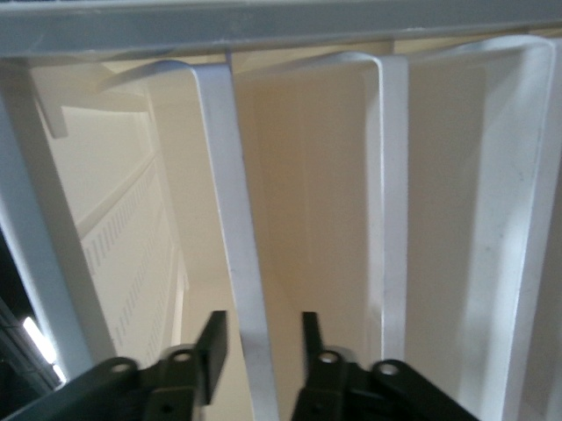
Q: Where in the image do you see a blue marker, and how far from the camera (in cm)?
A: no blue marker visible
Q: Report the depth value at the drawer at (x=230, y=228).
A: about 12.1 cm
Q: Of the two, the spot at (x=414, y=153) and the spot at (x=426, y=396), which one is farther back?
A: the spot at (x=414, y=153)
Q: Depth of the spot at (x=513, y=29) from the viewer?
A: about 13.0 cm
